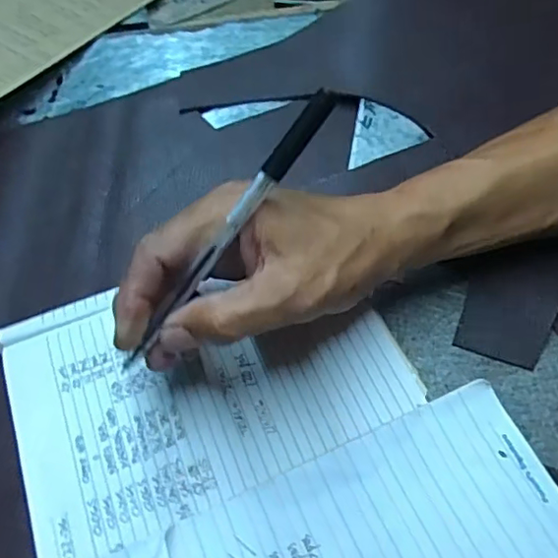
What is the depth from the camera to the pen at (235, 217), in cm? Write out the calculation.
Opposite edges: (328, 91), (128, 367)
Actual size across the view ≈ 14.4 cm
Apparent size = sqrt((328 - 128)^2 + (367 - 91)^2) = 341 px
Focal length ≈ 590 px
Depth = focal length * actual size / apparent size = 590 * 14.4 / 341 = 24.9 cm
